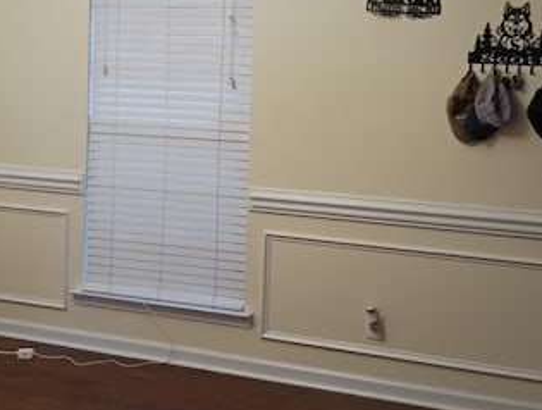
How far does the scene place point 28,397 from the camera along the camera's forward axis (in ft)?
11.7

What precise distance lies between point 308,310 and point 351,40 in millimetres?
1231

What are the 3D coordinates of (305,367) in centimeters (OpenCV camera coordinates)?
(16, 73, 376)

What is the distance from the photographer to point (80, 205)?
4.05 m

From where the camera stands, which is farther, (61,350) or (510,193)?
(61,350)

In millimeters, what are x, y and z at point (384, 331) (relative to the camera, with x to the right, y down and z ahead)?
(499, 549, 3600)

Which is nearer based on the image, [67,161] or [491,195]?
[491,195]

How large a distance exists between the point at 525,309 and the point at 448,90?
97cm

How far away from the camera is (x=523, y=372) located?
11.2 ft

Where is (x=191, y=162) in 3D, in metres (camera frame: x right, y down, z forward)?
(-0.37, -0.20, 3.83)

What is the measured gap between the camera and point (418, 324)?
3548mm

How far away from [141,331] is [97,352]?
0.25 m

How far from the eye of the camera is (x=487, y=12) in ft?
10.7

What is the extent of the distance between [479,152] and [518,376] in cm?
95

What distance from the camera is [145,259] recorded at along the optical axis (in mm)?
3994

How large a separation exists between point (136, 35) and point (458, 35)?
5.01ft

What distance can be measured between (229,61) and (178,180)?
62 centimetres

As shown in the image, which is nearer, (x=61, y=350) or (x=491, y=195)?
(x=491, y=195)

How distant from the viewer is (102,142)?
156 inches

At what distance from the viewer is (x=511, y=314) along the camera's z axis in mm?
3414

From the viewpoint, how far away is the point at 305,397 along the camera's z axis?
3658 mm
